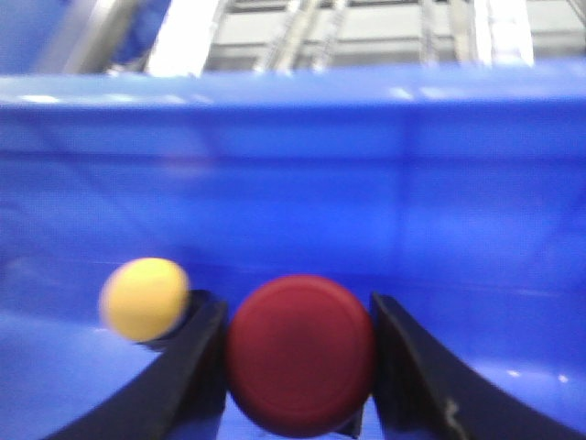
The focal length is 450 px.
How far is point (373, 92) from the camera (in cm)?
13.1
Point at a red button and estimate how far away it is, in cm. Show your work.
Pixel: (299, 350)
Opposite edges: (226, 356), (374, 356)
Apparent size = 374 − 226 = 148 px
True size ≈ 3.3 cm
Depth = focal length × true size ÷ apparent size = 450 × 3.3 ÷ 148 = 10.0 cm
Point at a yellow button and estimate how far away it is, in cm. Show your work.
Pixel: (143, 298)
Opposite edges: (144, 258), (144, 341)
Apparent size = 341 − 258 = 83 px
True size ≈ 3.7 cm
Depth = focal length × true size ÷ apparent size = 450 × 3.7 ÷ 83 = 20.1 cm
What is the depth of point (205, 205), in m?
0.20
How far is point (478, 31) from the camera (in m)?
0.37
